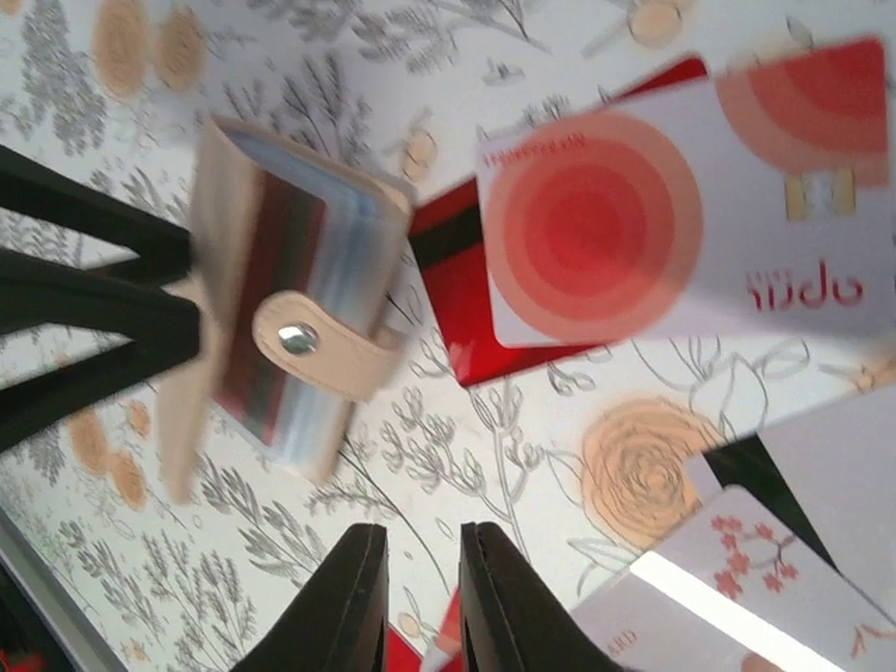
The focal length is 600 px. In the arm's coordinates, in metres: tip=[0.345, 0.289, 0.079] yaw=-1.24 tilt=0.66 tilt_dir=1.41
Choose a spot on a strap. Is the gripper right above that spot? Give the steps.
Strap: pixel (345, 364)
Where the gripper would land: (593, 440)
Gap right in the picture ≈ -0.057 m
Gap up in the picture ≈ 0.019 m
Picture right, in the arm's axes = (cos(yaw), sin(yaw)) = (cos(-1.24), sin(-1.24)) = (0.325, -0.946)
Picture up, in the arm's axes = (-sin(yaw), cos(yaw)) = (0.946, 0.325)
Move = gap right × picture right + gap up × picture up = -0.057 × (0.325, -0.946) + 0.019 × (0.946, 0.325) = (-0.001, 0.060) m
Goal = tip + move = (0.345, 0.289) + (-0.001, 0.060) = (0.344, 0.349) m
Length of the move = √((-0.001)² + 0.060²) = 0.060 m
Lined up (within 0.02 m)? 0.060 ≥ 0.02, so no
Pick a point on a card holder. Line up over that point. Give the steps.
Card holder: pixel (336, 244)
Where the gripper would land: (593, 440)
Gap right in the picture ≈ -0.060 m
Gap up in the picture ≈ 0.050 m
Picture right, in the arm's axes = (cos(yaw), sin(yaw)) = (cos(-1.24), sin(-1.24)) = (0.325, -0.946)
Picture up, in the arm's axes = (-sin(yaw), cos(yaw)) = (0.946, 0.325)
Move = gap right × picture right + gap up × picture up = -0.060 × (0.325, -0.946) + 0.050 × (0.946, 0.325) = (0.028, 0.073) m
Goal = tip + move = (0.345, 0.289) + (0.028, 0.073) = (0.373, 0.362) m
Length of the move = √(0.028² + 0.073²) = 0.078 m
Lined up already (within 0.02 m)? 0.078 ≥ 0.02, so no
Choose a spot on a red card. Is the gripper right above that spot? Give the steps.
Red card: pixel (448, 227)
Where the gripper would land: (593, 440)
Gap right in the picture ≈ -0.043 m
Gap up in the picture ≈ 0.055 m
Picture right, in the arm's axes = (cos(yaw), sin(yaw)) = (cos(-1.24), sin(-1.24)) = (0.325, -0.946)
Picture up, in the arm's axes = (-sin(yaw), cos(yaw)) = (0.946, 0.325)
Move = gap right × picture right + gap up × picture up = -0.043 × (0.325, -0.946) + 0.055 × (0.946, 0.325) = (0.038, 0.059) m
Goal = tip + move = (0.345, 0.289) + (0.038, 0.059) = (0.383, 0.348) m
Length of the move = √(0.038² + 0.059²) = 0.070 m
Lined up (within 0.02 m)? 0.070 ≥ 0.02, so no
